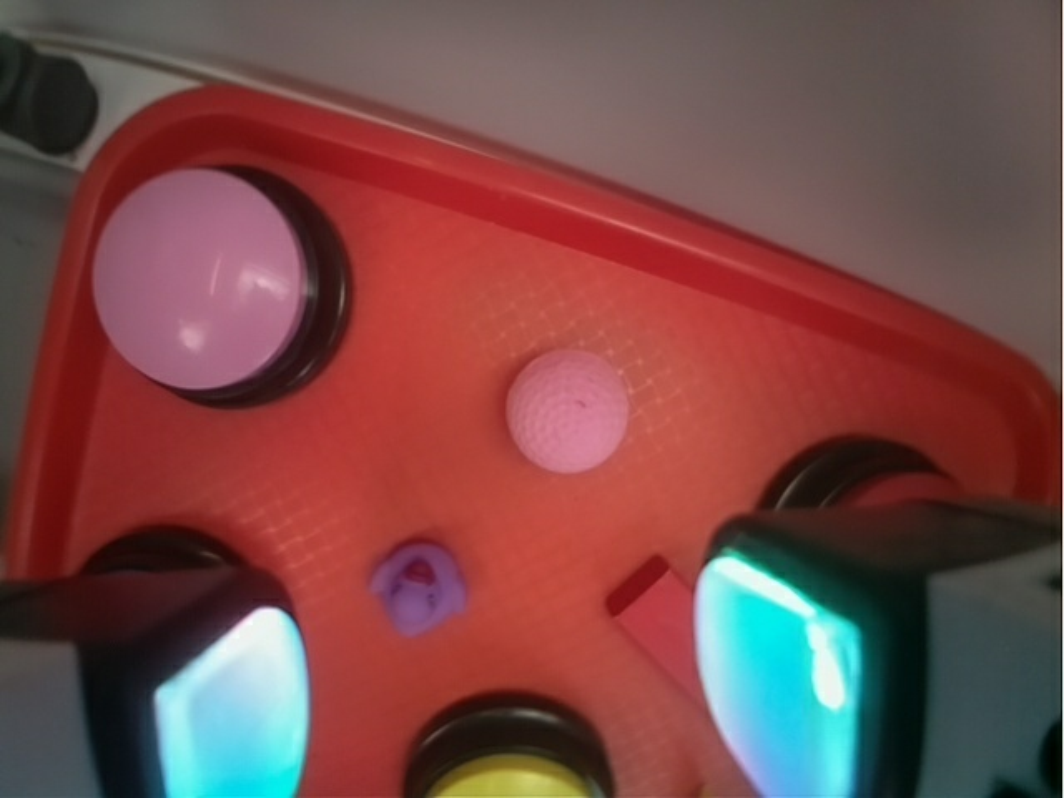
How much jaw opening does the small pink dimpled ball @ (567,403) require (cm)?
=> 4.2cm
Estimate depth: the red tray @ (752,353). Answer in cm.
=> 21.1cm
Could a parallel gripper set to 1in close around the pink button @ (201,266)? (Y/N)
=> N
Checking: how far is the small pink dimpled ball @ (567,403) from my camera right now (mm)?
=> 176mm
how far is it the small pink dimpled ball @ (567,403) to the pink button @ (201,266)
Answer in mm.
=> 124mm
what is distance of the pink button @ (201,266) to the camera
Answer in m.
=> 0.169m
